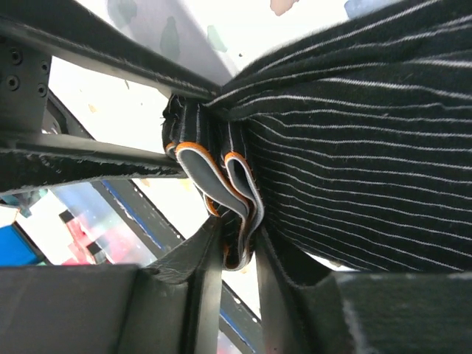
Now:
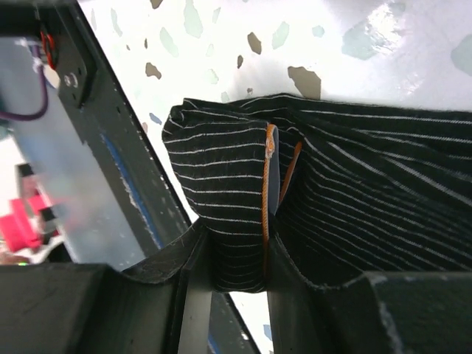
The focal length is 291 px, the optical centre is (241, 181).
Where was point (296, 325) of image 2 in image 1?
on the gripper
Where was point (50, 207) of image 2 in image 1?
[95, 241]
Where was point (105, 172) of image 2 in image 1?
[107, 198]
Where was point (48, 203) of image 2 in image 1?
[92, 239]
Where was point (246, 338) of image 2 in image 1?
[240, 302]
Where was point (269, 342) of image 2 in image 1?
[253, 299]
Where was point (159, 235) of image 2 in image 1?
[157, 237]
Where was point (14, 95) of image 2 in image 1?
hidden
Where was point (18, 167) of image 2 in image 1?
[60, 215]
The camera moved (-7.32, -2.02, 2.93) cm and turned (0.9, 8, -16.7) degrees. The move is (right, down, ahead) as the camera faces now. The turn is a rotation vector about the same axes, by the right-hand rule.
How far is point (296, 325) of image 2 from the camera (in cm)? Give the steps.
Match in image 1: it moves with the camera, so can't triangulate
Depth ~ 6.2 cm
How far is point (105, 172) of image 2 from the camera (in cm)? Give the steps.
Match in image 1: (107, 198)
Lens distortion: small
Corrected for the turn = (107, 198) rotated by (-0.9, -8, 16.7) degrees = (55, 155)
Disparity in x = 55 - 105 = -50 px
Pixels from centre = 55 - 241 = -186 px
Depth = (focal length * move right - pixels from centre * move ahead) / disparity = (291 * (-7.32) - (-186) * 2.93) / (-50) = (-2130.12 - (-544.98)) / (-50) = -1585.14 / (-50) = 31.7 cm
